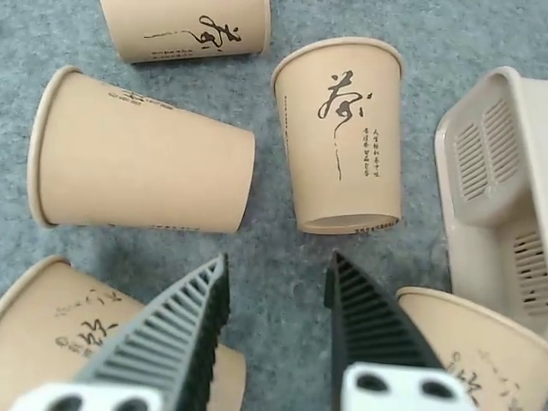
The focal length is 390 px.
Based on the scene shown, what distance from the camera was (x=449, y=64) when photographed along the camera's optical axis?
0.271 metres

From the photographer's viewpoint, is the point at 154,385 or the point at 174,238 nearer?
the point at 154,385

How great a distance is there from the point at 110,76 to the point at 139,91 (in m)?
0.019

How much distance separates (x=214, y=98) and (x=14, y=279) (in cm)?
14.0

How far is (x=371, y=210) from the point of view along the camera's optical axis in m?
0.169

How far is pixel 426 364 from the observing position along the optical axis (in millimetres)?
82

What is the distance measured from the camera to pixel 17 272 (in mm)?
181

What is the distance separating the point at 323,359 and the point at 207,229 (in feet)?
0.280

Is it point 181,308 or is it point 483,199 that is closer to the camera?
point 181,308

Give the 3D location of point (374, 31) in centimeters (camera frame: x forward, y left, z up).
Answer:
(27.0, -7.1, 12.3)

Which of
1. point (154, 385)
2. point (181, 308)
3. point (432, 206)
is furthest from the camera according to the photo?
point (432, 206)

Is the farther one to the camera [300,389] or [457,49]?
[457,49]

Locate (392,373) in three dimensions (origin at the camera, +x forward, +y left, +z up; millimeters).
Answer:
(77, -24, -33)

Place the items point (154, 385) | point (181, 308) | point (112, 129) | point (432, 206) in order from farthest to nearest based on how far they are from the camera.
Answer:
point (432, 206), point (112, 129), point (181, 308), point (154, 385)

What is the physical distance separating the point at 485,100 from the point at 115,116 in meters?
0.180

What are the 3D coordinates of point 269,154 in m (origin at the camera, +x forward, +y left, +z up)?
(0.224, 0.002, 0.031)

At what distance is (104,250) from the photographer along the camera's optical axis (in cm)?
19.0

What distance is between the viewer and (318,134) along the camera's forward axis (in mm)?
182

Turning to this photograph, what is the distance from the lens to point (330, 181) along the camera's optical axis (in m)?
0.176

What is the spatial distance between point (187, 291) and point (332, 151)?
10.1cm

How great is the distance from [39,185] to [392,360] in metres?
0.132

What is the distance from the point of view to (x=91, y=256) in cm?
18.8

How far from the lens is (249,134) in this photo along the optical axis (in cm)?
17.2
